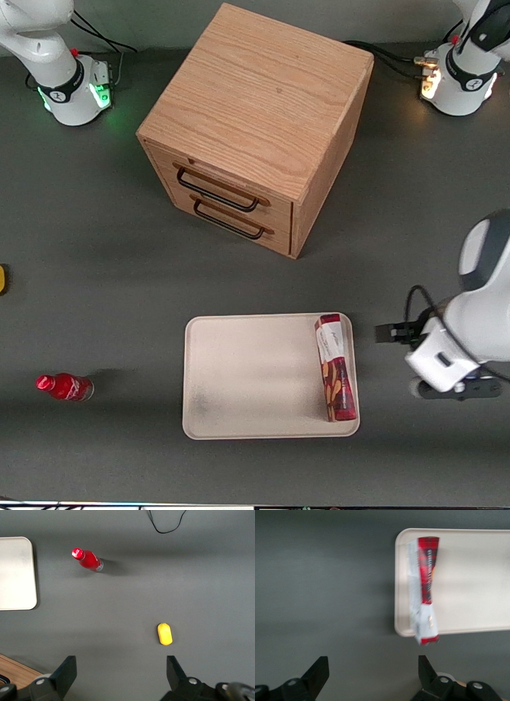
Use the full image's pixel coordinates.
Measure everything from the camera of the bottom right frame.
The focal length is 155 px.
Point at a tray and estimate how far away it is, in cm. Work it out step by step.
Location: (470, 582)
Opposite edges: (452, 529), (452, 633)
Apparent size = 633 - 529 = 104 px
Actual size ~ 26.9 cm
Distance = focal length * actual size / apparent size = 155 * 26.9 / 104 = 40.1 cm
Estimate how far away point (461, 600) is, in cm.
41.1
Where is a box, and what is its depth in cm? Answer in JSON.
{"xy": [424, 589], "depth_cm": 27.6}
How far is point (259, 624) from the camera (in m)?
0.37
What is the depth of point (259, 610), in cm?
36.1
